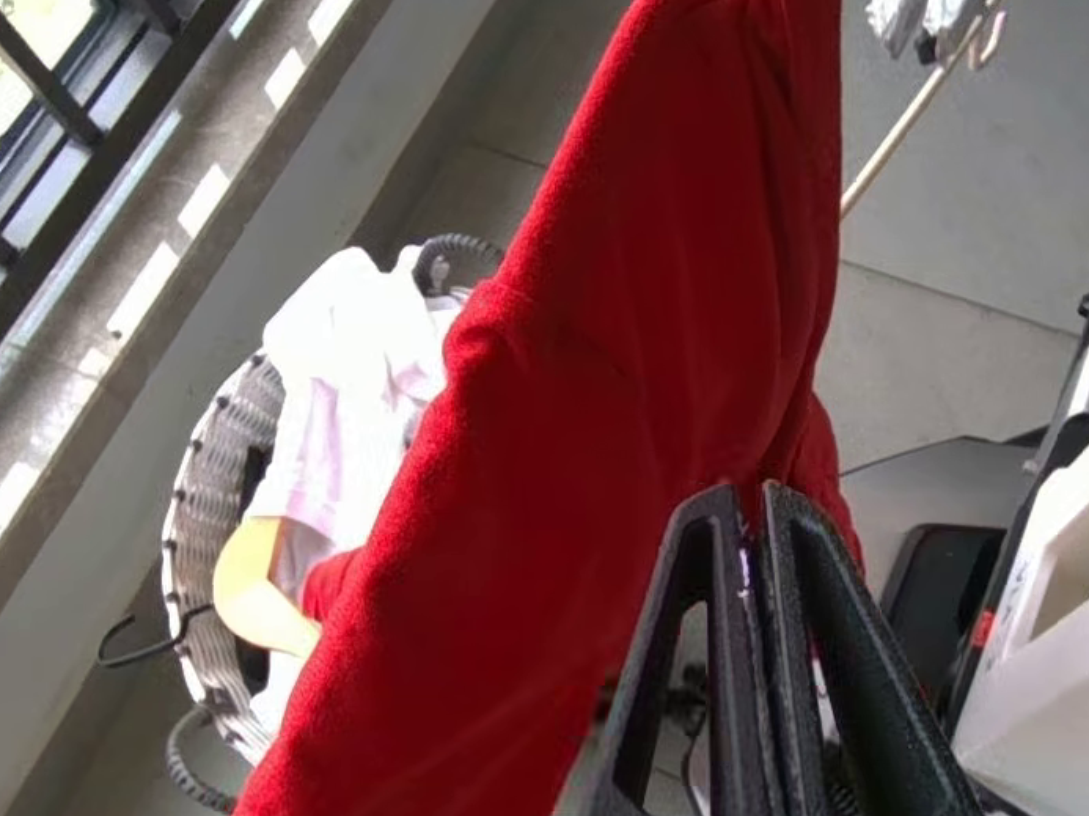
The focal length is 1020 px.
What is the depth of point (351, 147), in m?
1.07
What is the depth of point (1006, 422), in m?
1.08
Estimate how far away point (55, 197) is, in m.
0.86
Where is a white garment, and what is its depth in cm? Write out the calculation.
Position in the image: (359, 332)
Edge pixels: (273, 517), (411, 246)
Size in the image = sqrt((411 - 273)**2 + (517 - 246)**2) = 304 px
Physical size ~ 22.8 cm
Distance from the camera = focal length * physical size / size in the image = 1020 * 22.8 / 304 = 76.5 cm
